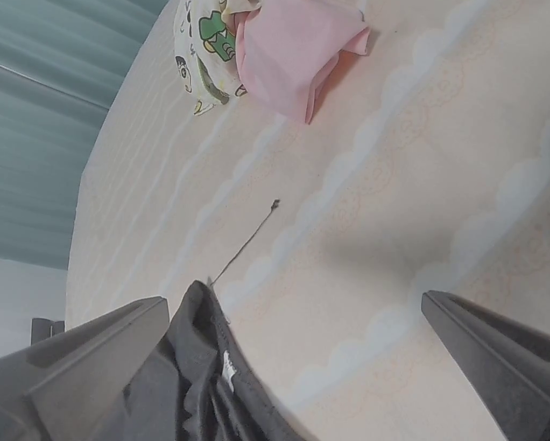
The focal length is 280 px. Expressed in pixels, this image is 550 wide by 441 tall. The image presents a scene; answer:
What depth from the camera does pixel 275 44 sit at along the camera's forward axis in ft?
0.524

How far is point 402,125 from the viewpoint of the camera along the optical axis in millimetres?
127

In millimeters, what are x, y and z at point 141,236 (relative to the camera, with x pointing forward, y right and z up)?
(371, -183, -27)

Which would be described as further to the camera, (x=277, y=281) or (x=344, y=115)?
(x=277, y=281)

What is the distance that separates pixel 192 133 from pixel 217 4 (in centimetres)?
16.0

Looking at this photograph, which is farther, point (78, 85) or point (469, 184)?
point (78, 85)

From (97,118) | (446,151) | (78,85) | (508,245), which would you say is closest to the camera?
(508,245)

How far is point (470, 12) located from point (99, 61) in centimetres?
165.3

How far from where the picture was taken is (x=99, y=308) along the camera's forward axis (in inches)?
19.51

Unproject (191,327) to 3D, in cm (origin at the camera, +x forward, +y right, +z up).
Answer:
(21.1, -6.3, -8.3)

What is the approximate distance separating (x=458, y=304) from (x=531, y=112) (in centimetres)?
8.4

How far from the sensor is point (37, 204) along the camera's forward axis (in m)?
1.658

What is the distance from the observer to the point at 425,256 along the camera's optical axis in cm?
11.4

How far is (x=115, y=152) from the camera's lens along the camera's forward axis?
67.4 centimetres

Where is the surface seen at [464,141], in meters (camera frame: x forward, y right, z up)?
(0.104, 0.084, 0.032)

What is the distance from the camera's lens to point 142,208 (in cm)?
39.3

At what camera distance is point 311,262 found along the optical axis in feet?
0.526

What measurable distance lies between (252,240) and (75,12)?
156.2cm

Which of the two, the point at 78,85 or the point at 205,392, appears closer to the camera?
the point at 205,392

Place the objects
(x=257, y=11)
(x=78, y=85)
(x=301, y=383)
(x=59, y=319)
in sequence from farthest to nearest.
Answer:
(x=59, y=319) > (x=78, y=85) > (x=257, y=11) > (x=301, y=383)

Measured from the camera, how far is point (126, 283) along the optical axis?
39.0 cm

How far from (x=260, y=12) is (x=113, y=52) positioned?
148.6cm

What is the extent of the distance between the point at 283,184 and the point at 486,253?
4.98 inches
